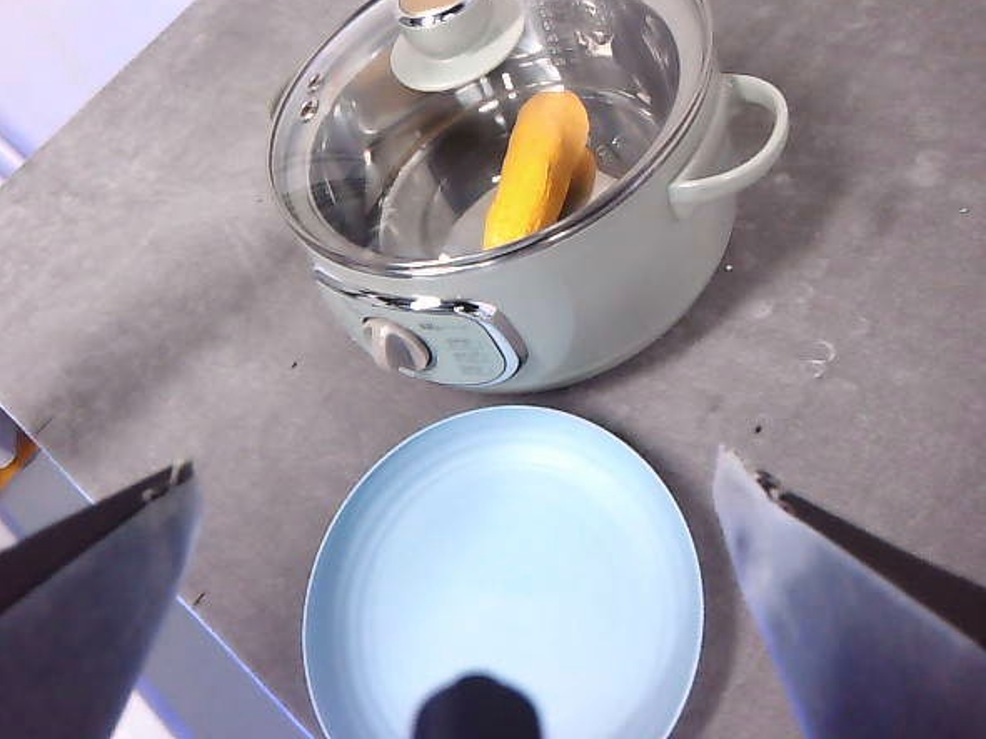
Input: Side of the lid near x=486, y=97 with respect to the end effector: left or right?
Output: right
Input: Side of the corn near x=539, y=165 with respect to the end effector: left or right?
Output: right
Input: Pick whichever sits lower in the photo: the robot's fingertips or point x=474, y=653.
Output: point x=474, y=653
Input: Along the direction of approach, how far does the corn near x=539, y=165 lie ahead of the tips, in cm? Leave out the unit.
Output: 30.8
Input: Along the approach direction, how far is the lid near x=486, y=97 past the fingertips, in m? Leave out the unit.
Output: 0.402
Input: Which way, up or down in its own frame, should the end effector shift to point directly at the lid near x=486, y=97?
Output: up
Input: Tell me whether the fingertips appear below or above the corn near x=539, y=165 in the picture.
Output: below
